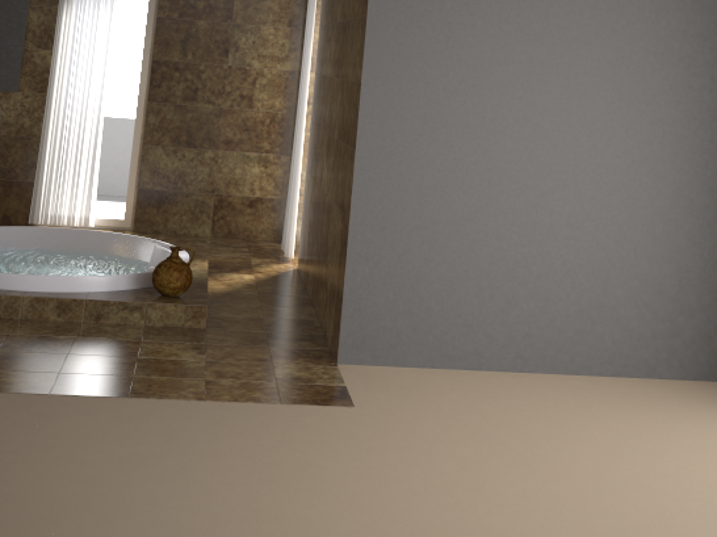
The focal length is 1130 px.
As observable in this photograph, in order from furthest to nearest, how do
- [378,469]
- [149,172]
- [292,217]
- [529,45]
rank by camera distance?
[149,172], [292,217], [529,45], [378,469]

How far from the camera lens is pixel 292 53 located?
31.7 feet

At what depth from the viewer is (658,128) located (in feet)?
20.5

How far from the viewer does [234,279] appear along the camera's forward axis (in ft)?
26.9

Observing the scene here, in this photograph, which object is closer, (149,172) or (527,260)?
(527,260)

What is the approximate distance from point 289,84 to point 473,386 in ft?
14.4

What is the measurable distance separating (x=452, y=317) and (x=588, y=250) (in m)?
0.81

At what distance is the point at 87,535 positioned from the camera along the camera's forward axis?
3.97 m

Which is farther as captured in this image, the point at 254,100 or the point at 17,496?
the point at 254,100

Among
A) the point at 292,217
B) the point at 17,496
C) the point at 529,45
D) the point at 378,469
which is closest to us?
the point at 17,496

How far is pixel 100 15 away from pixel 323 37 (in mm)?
2352

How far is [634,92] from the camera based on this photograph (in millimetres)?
6186

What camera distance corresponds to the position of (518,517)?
14.4ft

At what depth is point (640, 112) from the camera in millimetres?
6210

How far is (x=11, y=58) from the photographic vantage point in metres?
9.37

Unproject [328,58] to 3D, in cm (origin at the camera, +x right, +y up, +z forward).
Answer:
(-20, 137, 765)

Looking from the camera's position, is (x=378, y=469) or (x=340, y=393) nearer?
(x=378, y=469)

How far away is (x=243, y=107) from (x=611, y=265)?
4299 mm

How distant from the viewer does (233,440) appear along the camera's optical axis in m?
4.95

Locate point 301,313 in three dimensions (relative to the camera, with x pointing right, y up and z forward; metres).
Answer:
(-0.34, -0.25, 7.32)

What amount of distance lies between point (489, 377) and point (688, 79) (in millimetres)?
1909

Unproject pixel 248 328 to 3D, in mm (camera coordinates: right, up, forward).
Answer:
(-614, -315, 6805)

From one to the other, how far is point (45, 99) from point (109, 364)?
427 cm
